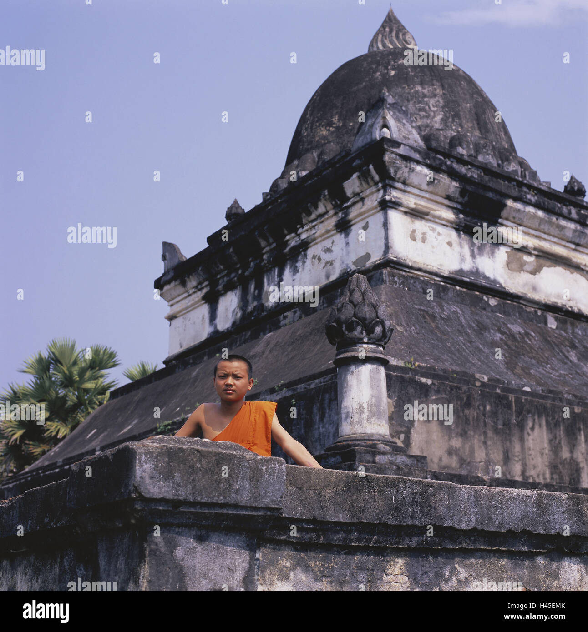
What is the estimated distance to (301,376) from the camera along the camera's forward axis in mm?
7473

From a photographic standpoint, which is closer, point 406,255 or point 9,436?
point 406,255

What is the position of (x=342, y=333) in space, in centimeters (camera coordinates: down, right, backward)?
(14, 39, -643)

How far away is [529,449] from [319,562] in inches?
173

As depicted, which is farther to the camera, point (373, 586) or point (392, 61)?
point (392, 61)

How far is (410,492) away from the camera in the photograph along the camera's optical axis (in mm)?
3773

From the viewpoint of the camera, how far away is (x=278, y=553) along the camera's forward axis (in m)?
3.47

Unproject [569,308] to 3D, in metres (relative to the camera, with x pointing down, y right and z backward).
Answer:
(-0.09, 3.42, -9.92)

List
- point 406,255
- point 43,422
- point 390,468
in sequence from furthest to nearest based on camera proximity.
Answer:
point 43,422 > point 406,255 > point 390,468

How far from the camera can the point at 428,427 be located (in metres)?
6.91

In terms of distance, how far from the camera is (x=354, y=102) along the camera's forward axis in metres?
11.9

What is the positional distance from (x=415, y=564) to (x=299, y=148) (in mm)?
9372

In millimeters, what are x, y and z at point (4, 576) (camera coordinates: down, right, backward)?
(1380, -1534, -4230)

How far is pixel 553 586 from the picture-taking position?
164 inches

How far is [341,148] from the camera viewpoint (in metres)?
11.4

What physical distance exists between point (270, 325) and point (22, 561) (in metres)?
6.05

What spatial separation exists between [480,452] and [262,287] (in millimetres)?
4297

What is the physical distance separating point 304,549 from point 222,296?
801cm

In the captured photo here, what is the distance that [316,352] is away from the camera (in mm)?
8055

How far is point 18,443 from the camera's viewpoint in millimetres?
17750

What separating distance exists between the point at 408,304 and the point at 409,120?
92.6 inches

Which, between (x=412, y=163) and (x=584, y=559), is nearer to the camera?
(x=584, y=559)

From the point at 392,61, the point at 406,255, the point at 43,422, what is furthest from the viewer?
the point at 43,422
